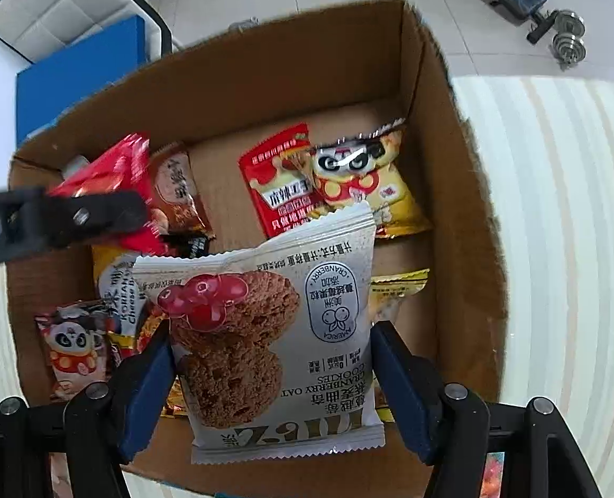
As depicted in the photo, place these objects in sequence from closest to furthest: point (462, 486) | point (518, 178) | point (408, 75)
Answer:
point (462, 486), point (408, 75), point (518, 178)

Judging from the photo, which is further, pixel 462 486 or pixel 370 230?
pixel 370 230

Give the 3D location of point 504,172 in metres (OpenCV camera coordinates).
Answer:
(0.153, -0.057, 0.213)

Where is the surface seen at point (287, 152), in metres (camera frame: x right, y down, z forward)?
(-0.013, -0.069, 0.225)

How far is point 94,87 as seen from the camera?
55.2cm

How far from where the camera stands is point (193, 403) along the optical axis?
0.310 feet

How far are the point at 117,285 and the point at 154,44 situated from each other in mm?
709

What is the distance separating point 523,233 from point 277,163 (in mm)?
193

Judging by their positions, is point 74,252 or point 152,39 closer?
point 74,252

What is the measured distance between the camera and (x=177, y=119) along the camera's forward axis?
21.1 cm

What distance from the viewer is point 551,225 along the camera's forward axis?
0.664ft

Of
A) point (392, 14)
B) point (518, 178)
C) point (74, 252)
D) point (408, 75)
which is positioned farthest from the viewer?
point (74, 252)

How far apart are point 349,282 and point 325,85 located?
0.158 meters

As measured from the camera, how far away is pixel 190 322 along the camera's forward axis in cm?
8.9

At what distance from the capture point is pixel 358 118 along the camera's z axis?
0.227 m

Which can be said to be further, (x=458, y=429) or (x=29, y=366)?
(x=29, y=366)

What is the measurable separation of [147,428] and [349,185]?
15.9 centimetres

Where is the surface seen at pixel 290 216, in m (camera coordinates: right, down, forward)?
(-0.011, -0.022, 0.223)

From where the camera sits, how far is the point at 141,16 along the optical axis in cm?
57.4

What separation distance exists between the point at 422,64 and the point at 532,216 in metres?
0.148

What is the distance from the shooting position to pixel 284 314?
0.092 metres

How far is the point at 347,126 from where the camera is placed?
22.9 cm

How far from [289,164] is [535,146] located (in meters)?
0.202
